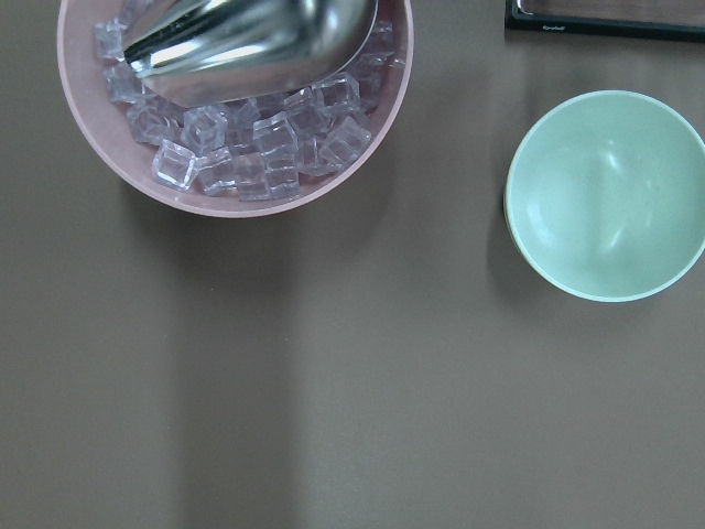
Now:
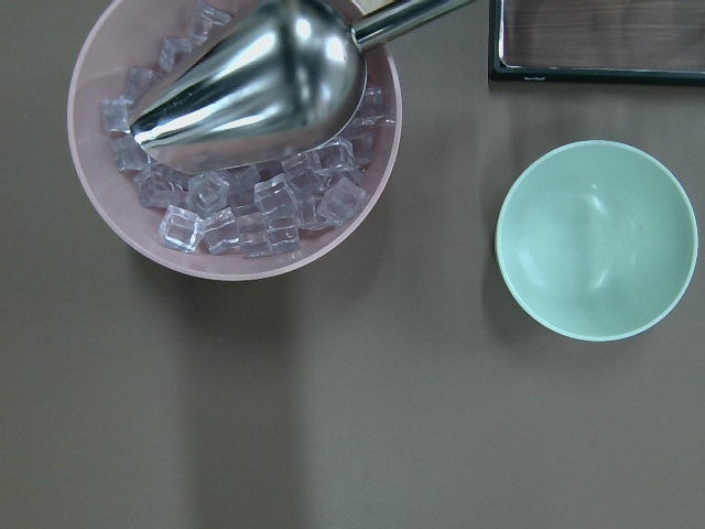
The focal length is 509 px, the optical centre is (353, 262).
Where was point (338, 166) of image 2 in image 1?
[343, 104]
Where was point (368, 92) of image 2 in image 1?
[378, 27]
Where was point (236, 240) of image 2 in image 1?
[232, 182]
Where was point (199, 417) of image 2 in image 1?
[190, 367]
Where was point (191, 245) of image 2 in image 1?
[184, 183]
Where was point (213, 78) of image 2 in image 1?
[213, 0]
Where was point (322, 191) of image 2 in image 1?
[324, 132]
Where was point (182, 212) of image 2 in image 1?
[177, 148]
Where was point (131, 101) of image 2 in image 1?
[126, 26]
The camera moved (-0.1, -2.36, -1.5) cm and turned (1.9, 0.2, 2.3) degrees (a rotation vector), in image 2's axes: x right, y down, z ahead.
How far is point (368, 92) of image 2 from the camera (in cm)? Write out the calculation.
Match in image 1: (378, 27)
Lens distortion: small
With the camera's turn undone = (378, 27) rotated by (-1.9, -0.2, -2.3) degrees = (367, 46)
Parallax in y = 46 - 92 = -46 px
Pixels from centre = 46 - 262 = -216 px
Depth = (focal length · move down - pixels from centre · move ahead) / parallax = (509 · (-2.36) - (-216) · (-1.5)) / (-46) = (-1201.24 - 324) / (-46) = -1525.24 / (-46) = 33.2 cm
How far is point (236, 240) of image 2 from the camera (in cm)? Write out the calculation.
Match in image 1: (232, 182)
Lens distortion: small
With the camera's turn undone = (232, 182) rotated by (-1.9, -0.2, -2.3) degrees = (228, 204)
Parallax in y = 204 - 240 = -36 px
Pixels from centre = 204 - 262 = -58 px
Depth = (focal length · move down - pixels from centre · move ahead) / parallax = (509 · (-2.36) - (-58) · (-1.5)) / (-36) = (-1201.24 - 87) / (-36) = -1288.24 / (-36) = 35.8 cm
